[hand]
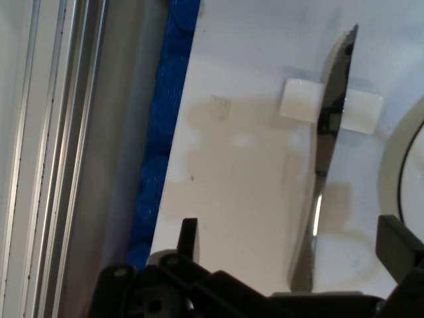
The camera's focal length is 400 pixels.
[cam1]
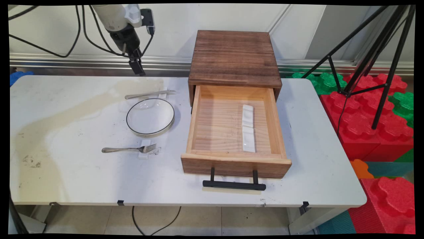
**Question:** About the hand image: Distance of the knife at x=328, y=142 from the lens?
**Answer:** 32 cm.

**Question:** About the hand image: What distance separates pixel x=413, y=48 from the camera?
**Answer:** 30 cm.

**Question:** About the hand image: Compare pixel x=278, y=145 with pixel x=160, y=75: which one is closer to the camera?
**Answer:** Pixel x=278, y=145.

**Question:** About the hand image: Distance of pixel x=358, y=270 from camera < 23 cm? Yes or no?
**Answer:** No.

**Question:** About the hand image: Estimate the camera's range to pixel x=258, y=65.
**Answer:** 34 cm.

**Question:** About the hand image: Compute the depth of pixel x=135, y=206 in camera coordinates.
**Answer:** 65 cm.

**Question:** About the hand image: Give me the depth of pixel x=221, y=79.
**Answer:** 35 cm.

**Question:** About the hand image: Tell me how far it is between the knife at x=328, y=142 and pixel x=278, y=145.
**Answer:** 4 cm.

